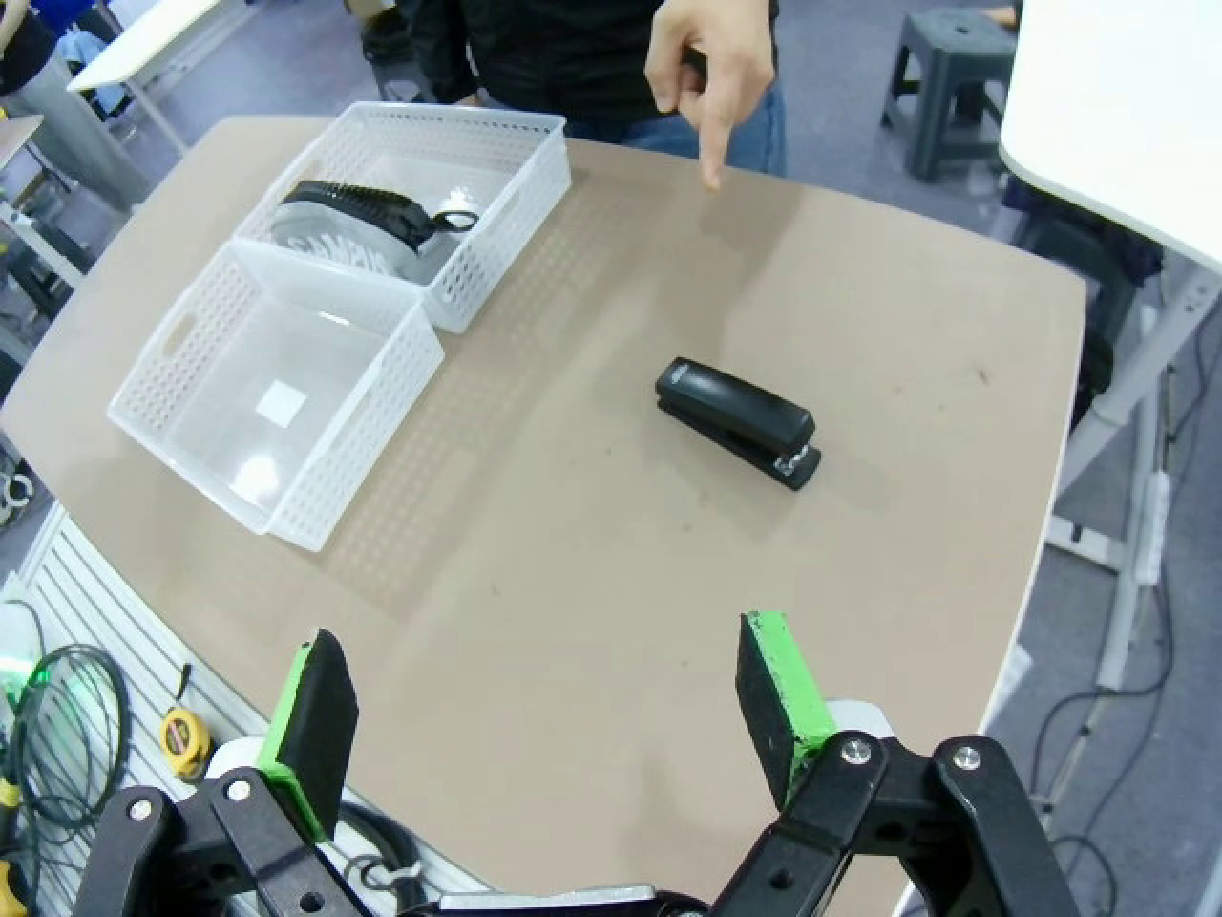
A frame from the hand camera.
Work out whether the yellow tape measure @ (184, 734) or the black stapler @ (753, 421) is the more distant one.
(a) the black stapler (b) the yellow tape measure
b
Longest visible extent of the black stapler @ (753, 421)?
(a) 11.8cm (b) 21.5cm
a
